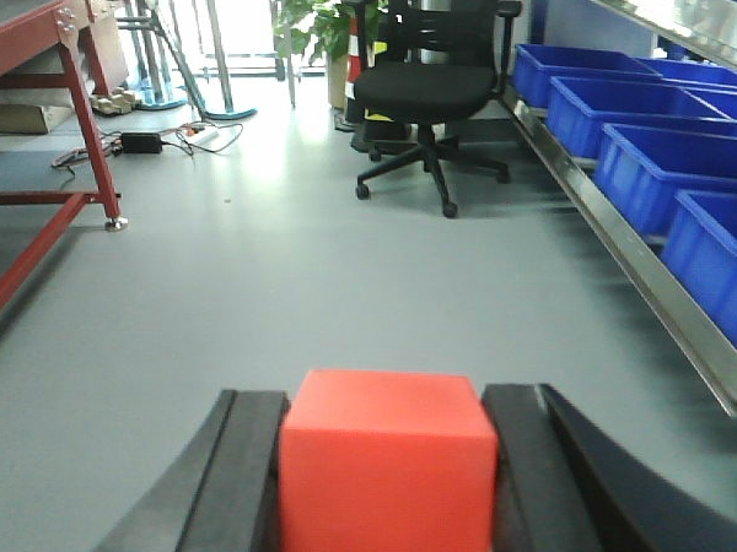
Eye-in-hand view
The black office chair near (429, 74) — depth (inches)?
Roughly 88.9 in.
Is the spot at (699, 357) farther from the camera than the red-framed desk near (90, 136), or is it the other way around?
It's the red-framed desk near (90, 136).
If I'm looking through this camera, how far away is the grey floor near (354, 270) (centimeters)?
Roughly 197.5 cm from the viewpoint.
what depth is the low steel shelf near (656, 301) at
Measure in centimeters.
The low steel shelf near (656, 301) sits about 132.4 cm away.
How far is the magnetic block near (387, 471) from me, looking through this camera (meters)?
About 0.091 m.
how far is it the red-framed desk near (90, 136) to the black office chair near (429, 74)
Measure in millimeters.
It's about 1211 mm.
